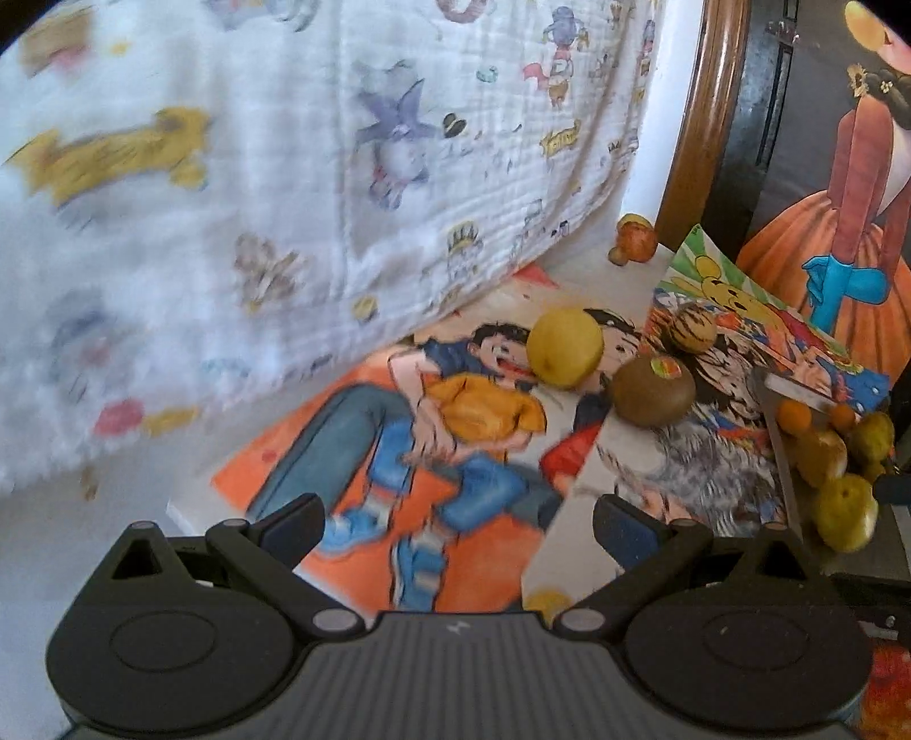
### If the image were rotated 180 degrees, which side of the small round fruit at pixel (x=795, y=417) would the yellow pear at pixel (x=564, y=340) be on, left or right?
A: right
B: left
A: right

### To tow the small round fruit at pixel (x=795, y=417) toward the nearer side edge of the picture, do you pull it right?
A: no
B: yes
B: yes

